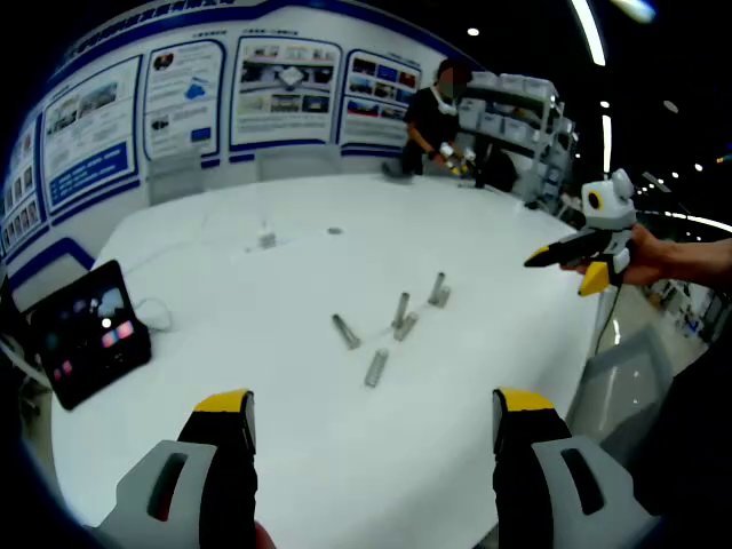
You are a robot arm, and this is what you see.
Any idea how far the surface at x=193, y=165 is from the surface at x=230, y=153? [m] A rough figure will do.
0.39 m.
Any idea how far the surface at x=391, y=233 is from the surface at x=336, y=300? [m] A rough figure will do.
0.29 m.
Any idea how far the surface at x=321, y=198 is from the surface at x=268, y=340? [m] A rough figure will do.
0.60 m.
Which lies at the greater depth: the surface at x=230, y=153 or the surface at x=391, y=233?
The surface at x=230, y=153.
What depth does the camera see the surface at x=193, y=165 at? [m] A rough figure will do.
1.26 m.
Find the depth of the surface at x=268, y=340. [m] A rough figure will do.
0.29 m.
Which is nearest the camera out of the surface at x=336, y=300 and the surface at x=470, y=105?
The surface at x=336, y=300.
